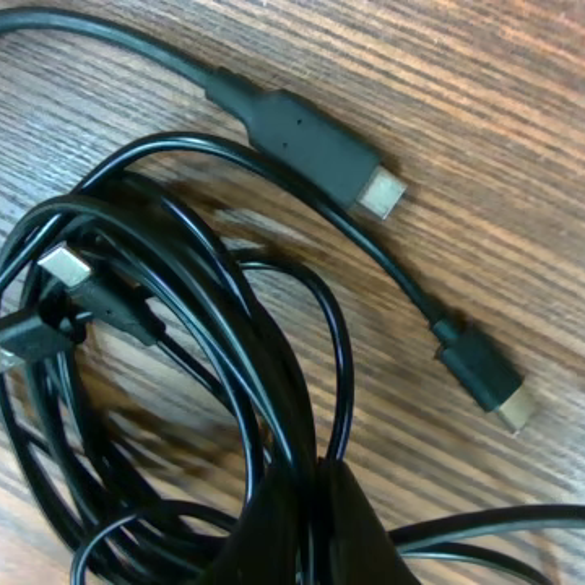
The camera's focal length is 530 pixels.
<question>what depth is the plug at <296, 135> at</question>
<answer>9.7 cm</answer>
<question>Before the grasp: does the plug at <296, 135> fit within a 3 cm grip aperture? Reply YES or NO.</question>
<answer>YES</answer>
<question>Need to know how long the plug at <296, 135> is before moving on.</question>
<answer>4.3 cm</answer>
